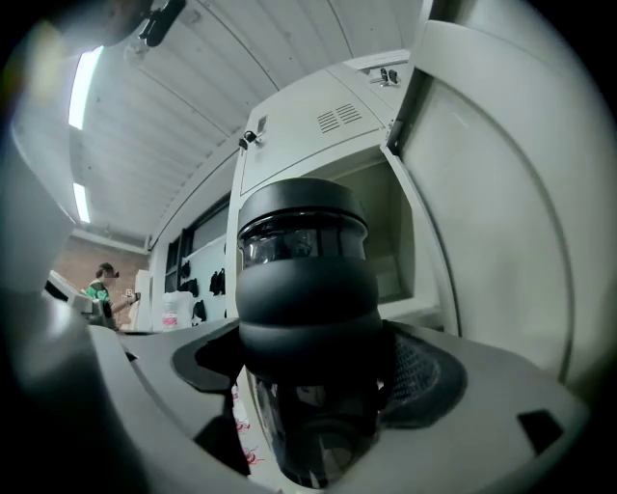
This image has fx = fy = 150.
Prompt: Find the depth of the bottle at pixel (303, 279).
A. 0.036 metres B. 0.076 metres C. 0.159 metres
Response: B

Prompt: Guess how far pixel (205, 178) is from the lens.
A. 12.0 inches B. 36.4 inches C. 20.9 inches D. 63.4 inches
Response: D

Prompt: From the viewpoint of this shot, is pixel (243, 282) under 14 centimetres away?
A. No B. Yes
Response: B

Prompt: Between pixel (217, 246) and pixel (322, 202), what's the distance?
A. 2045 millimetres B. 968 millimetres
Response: A

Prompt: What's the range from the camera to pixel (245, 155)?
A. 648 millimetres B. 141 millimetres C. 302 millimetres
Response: C

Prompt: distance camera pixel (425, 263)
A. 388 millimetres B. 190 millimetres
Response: B

